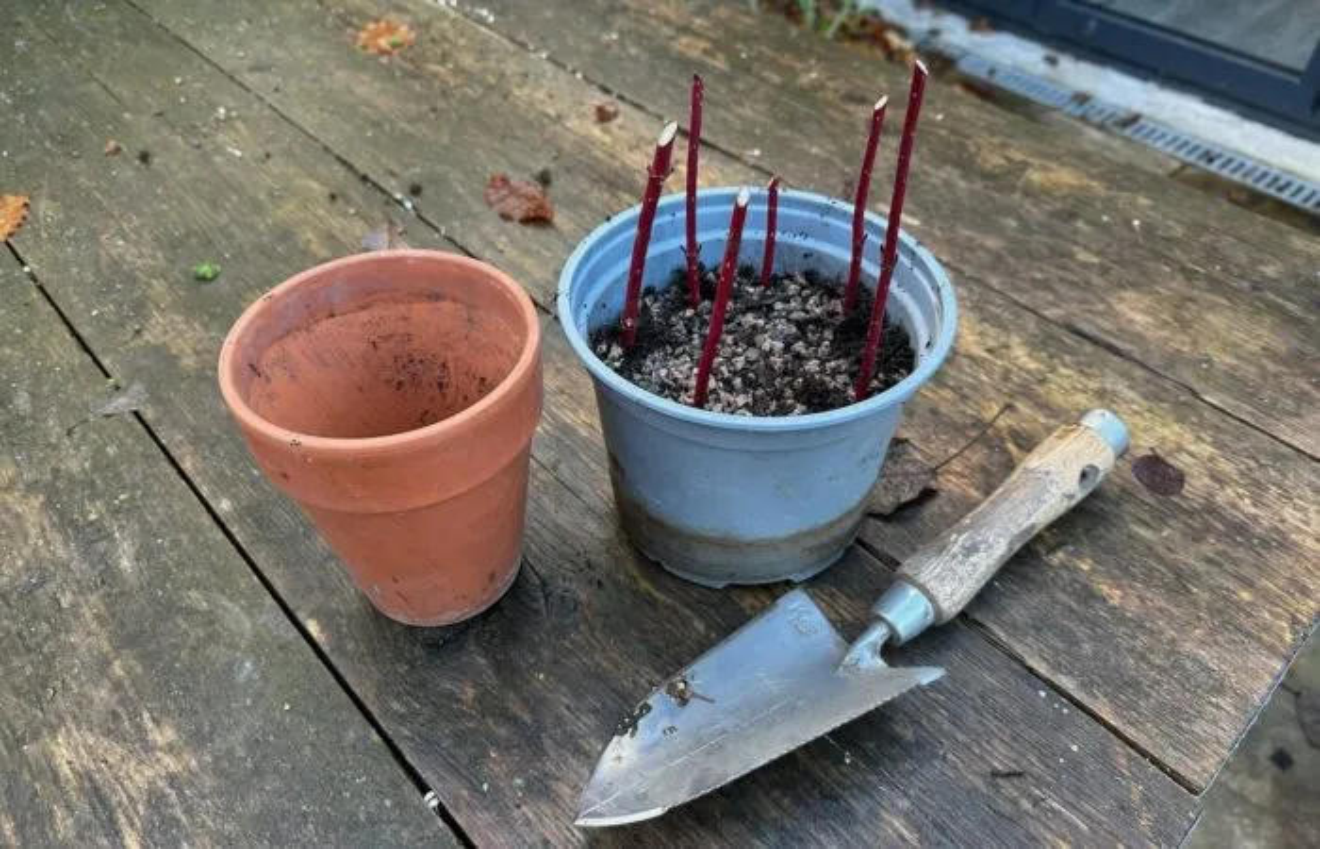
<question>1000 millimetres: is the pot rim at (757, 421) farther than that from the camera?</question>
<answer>No.</answer>
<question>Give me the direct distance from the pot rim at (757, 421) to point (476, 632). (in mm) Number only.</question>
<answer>173</answer>
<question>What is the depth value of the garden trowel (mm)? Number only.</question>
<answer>555</answer>
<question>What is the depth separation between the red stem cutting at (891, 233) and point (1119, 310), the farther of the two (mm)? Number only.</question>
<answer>203</answer>
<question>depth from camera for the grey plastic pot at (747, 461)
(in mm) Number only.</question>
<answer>540</answer>
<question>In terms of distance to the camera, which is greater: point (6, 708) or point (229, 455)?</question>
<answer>point (229, 455)</answer>
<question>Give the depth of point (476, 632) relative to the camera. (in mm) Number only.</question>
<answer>593</answer>
